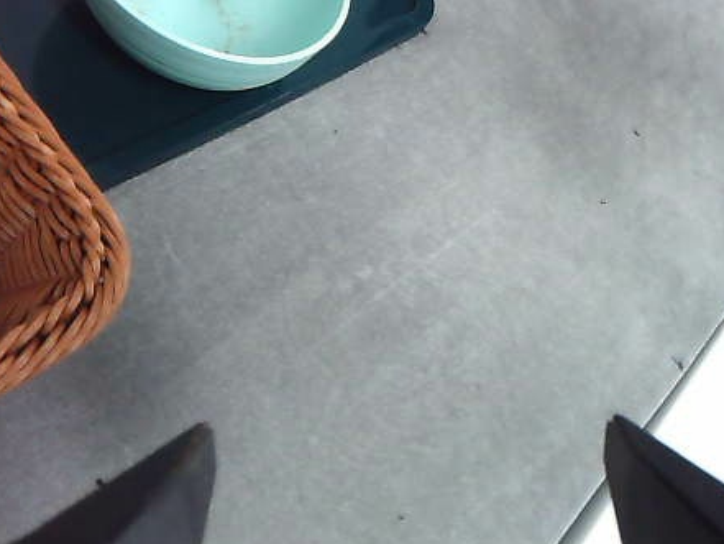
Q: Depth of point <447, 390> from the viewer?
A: 0.36 m
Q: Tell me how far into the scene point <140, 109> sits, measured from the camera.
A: 0.34 m
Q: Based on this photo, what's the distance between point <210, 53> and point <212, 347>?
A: 0.12 m
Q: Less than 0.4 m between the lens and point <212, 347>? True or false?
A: true
